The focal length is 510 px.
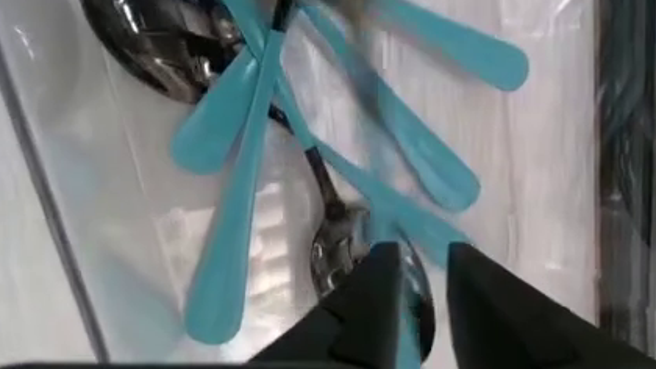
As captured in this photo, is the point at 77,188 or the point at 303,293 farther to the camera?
the point at 303,293

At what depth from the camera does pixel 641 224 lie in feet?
0.77

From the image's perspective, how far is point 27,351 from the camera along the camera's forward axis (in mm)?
169

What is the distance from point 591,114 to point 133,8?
7.51 inches

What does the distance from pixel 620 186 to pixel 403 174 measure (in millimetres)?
119

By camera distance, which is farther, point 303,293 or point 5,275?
point 303,293

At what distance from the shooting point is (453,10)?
0.627 ft

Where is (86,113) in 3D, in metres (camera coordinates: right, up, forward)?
(-0.074, 0.022, 0.162)

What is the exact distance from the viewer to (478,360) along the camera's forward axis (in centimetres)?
8.1

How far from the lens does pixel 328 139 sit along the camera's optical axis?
179 mm

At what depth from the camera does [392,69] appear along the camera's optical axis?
184mm

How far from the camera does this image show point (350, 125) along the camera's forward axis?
0.591 feet

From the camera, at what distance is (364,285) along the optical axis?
0.08 metres

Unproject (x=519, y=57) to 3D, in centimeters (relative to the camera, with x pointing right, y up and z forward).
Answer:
(7.9, 5.3, 20.3)

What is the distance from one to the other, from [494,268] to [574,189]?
0.530ft

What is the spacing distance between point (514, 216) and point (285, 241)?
0.10 meters

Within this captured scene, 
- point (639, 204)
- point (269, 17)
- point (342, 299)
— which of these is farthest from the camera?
point (639, 204)
